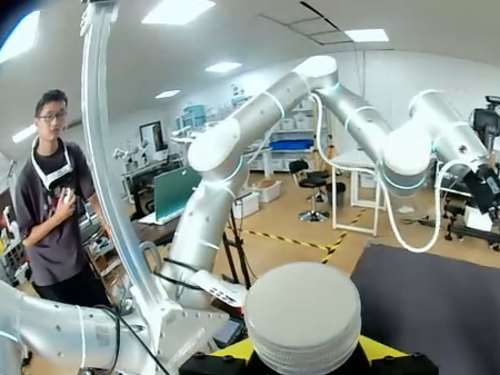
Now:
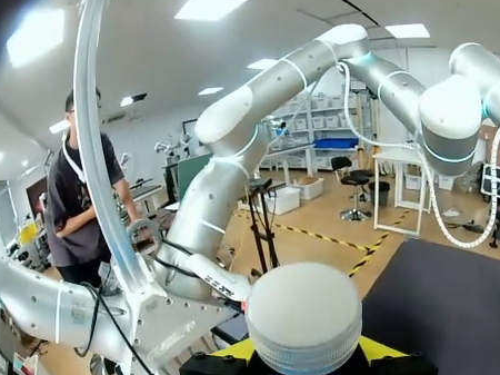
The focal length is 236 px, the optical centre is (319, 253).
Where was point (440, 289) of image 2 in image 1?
[398, 284]
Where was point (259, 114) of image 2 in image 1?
[245, 144]
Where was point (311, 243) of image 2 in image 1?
[275, 245]
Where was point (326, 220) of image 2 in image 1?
[285, 222]
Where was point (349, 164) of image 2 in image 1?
[306, 166]
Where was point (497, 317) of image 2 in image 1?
[445, 303]
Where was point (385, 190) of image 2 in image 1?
[341, 191]
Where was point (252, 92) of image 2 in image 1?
[239, 125]
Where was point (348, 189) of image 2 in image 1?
[306, 192]
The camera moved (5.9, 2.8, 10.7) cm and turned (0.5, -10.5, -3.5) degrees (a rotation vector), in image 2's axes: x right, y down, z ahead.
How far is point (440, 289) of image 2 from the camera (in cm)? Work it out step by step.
In image 1: (398, 284)
Lens distortion: too large to triangulate
Depth by eye ≈ 39.3 cm
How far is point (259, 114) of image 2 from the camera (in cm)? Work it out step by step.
In image 1: (245, 144)
Lens distortion: too large to triangulate
Depth by eye ≈ 40.9 cm
